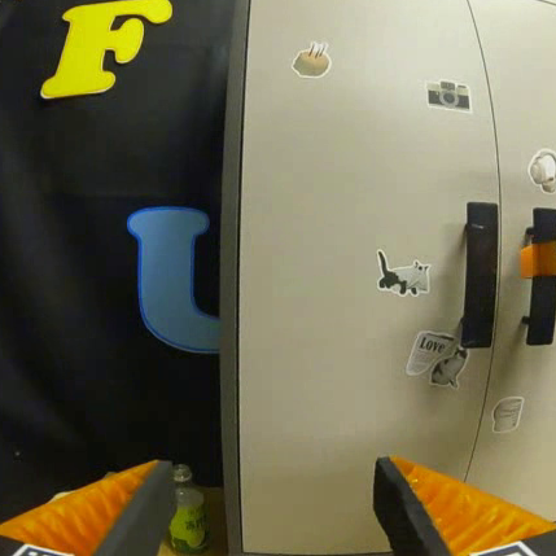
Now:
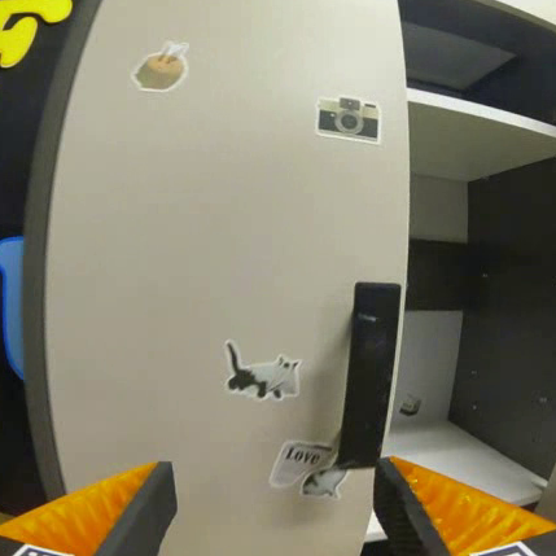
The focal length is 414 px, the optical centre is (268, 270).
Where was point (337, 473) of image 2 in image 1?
[458, 361]
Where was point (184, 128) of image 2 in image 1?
[336, 103]
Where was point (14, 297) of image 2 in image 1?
[149, 261]
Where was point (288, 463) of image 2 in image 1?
[421, 352]
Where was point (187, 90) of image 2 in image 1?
[333, 77]
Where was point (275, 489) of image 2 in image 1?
[410, 377]
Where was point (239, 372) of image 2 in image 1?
[386, 274]
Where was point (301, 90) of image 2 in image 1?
[412, 75]
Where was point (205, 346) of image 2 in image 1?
[363, 256]
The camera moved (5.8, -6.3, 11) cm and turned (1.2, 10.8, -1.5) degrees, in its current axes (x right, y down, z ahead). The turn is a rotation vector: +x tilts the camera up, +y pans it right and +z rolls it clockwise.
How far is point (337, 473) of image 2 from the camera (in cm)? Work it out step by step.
Match in image 1: (458, 361)
Lens distortion: too large to triangulate
Estimated depth: about 29.0 cm
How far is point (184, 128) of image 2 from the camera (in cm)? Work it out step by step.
Match in image 1: (336, 103)
Lens distortion: too large to triangulate
Estimated depth: about 26.7 cm
